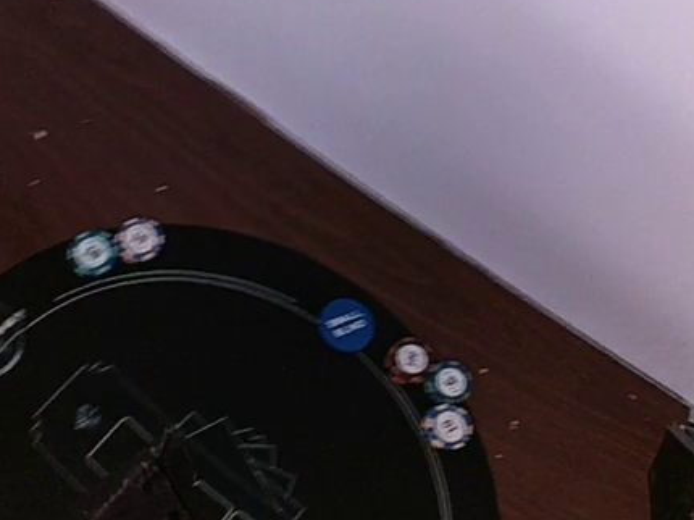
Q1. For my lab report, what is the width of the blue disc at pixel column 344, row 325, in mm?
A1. 48 mm

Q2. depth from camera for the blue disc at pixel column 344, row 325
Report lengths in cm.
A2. 45 cm

